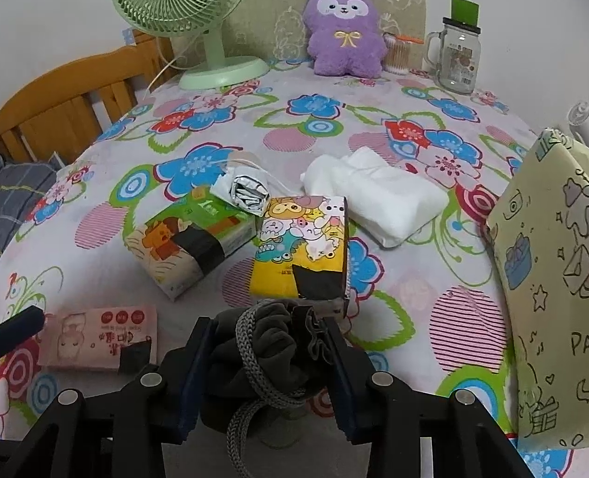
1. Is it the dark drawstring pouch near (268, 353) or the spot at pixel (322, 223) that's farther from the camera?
the spot at pixel (322, 223)
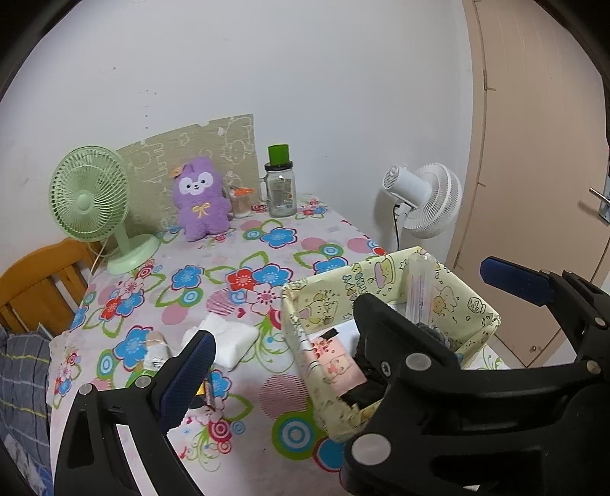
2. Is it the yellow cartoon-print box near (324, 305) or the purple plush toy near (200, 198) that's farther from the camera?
the purple plush toy
